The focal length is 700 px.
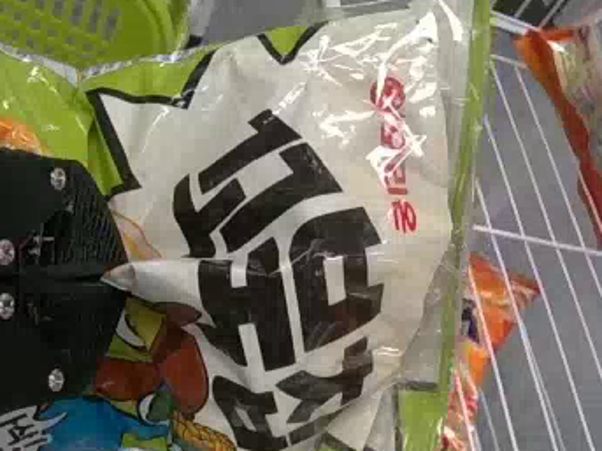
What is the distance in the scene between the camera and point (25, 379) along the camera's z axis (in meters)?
0.140

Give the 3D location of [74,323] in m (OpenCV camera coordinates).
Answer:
(-0.050, 0.022, 0.157)

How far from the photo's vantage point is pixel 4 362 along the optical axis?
0.134m

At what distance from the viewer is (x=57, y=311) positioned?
152 millimetres

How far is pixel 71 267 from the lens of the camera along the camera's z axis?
0.158 m

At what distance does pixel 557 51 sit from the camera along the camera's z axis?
0.474 meters

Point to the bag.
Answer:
(295, 236)

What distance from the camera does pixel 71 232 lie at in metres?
0.159

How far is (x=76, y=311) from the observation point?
157mm

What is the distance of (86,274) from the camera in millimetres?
162
